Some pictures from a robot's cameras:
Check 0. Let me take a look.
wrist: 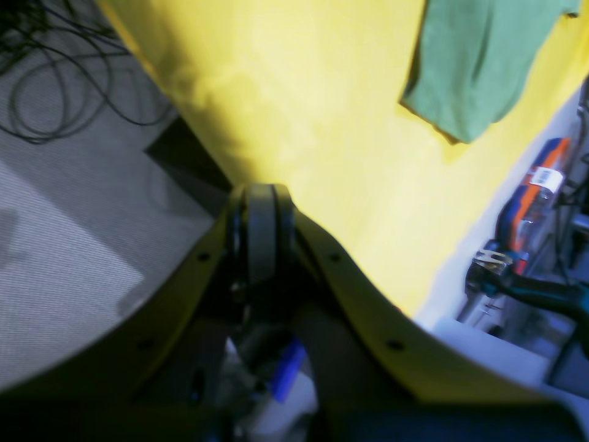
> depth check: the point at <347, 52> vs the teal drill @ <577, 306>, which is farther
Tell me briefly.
The teal drill @ <577, 306> is deeper.
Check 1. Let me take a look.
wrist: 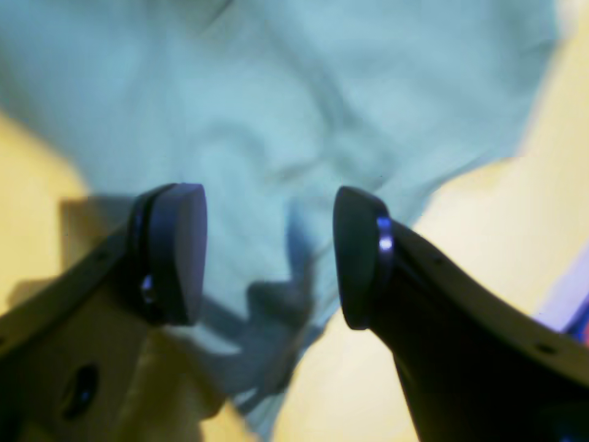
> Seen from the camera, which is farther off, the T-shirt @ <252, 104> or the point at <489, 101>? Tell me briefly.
The farther one is the point at <489, 101>.
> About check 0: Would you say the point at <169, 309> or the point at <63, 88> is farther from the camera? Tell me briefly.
the point at <63, 88>
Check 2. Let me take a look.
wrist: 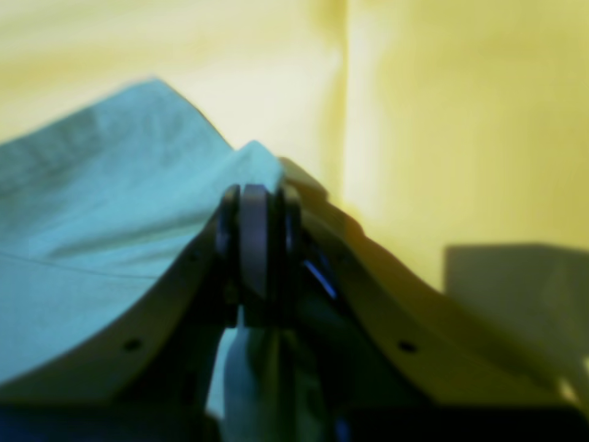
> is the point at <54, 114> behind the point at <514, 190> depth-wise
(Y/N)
Y
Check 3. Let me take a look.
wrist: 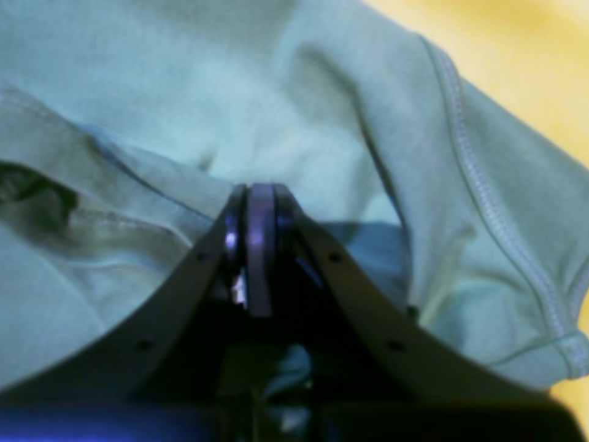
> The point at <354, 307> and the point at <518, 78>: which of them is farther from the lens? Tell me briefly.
It would be the point at <518, 78>.
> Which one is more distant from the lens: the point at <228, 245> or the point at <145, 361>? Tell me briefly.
The point at <228, 245>, it's more distant.
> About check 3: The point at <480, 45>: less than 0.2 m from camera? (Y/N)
Y
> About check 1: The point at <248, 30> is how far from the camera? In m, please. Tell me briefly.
The camera is 0.136 m from the point at <248, 30>.
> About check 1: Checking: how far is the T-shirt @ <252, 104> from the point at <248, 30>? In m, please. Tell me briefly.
They're about 0.029 m apart.
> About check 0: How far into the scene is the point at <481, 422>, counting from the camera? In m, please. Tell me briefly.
It's roughly 0.039 m from the lens.
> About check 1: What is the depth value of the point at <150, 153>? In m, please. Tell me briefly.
The point at <150, 153> sits about 0.128 m away.
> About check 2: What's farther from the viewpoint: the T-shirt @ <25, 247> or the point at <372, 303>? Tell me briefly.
The T-shirt @ <25, 247> is farther.
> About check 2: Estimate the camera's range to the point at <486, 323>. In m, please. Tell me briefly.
Roughly 0.128 m.
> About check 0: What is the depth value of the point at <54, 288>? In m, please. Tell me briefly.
I'd say 0.785 m.
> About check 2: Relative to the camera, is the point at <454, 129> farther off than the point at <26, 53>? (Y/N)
N
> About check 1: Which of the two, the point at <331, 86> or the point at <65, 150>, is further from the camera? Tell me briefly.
The farther one is the point at <331, 86>.
